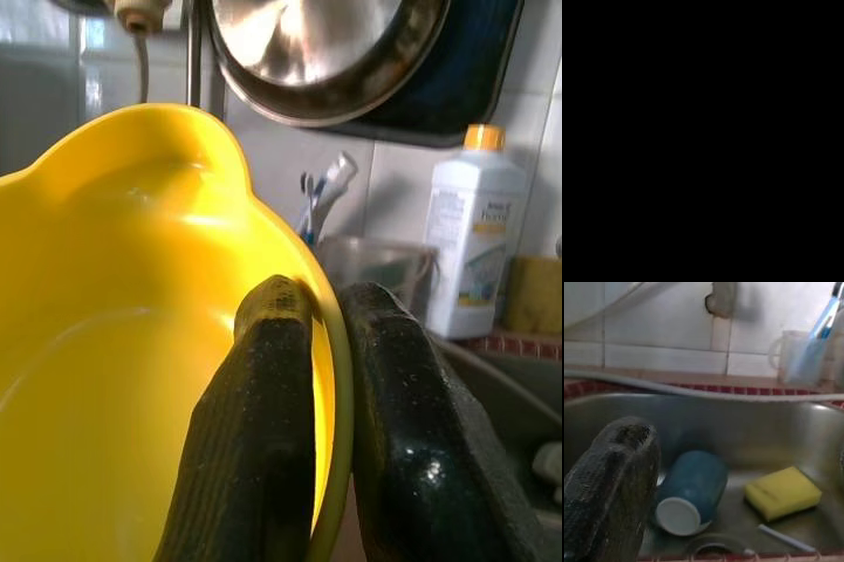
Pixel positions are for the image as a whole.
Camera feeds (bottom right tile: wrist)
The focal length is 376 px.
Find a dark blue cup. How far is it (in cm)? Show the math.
Position in the image: (689, 491)
Edges: (673, 535), (705, 451)
Span in pixels = sqrt((705 - 673)^2 + (535 - 451)^2) = 90 px
Actual span ≈ 11.2 cm
Depth = focal length * actual span / span in pixels = 376 * 11.2 / 90 = 46.8 cm
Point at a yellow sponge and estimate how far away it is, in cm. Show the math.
Position in the image: (781, 493)
Edges: (750, 504), (813, 482)
Span in pixels = sqrt((813 - 750)^2 + (504 - 482)^2) = 67 px
Actual span ≈ 9.8 cm
Depth = focal length * actual span / span in pixels = 376 * 9.8 / 67 = 55.0 cm
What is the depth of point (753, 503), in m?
0.517
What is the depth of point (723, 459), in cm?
54.9
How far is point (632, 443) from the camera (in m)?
0.085
